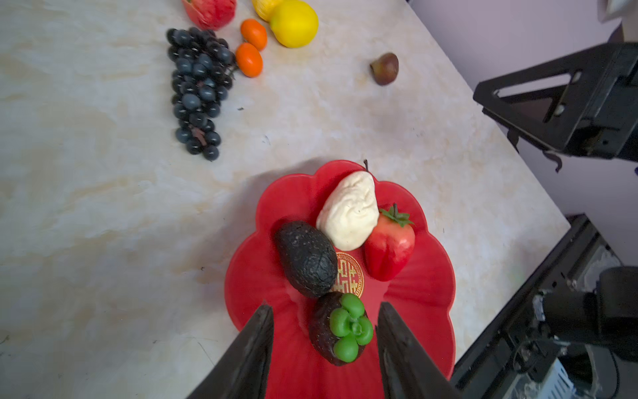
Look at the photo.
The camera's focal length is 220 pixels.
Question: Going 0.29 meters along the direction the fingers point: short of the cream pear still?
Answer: no

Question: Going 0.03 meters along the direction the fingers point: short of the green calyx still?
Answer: yes

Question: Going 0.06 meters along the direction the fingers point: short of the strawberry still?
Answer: yes

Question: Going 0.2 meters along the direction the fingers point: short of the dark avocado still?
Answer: no

